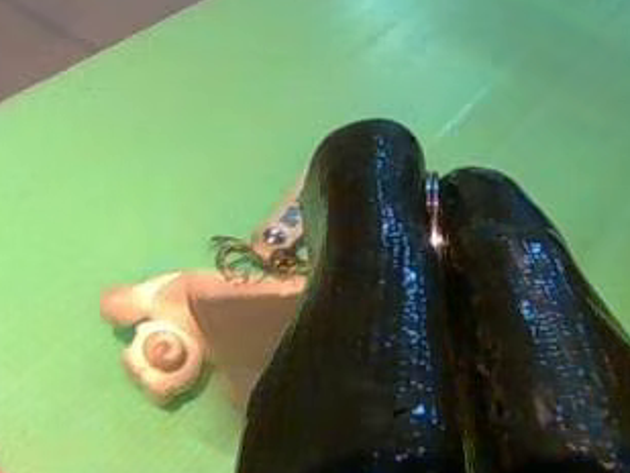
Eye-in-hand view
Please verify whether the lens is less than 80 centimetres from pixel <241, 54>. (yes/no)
yes

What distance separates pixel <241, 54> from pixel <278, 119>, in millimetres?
49 millimetres

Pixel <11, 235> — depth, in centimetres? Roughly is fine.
30 centimetres

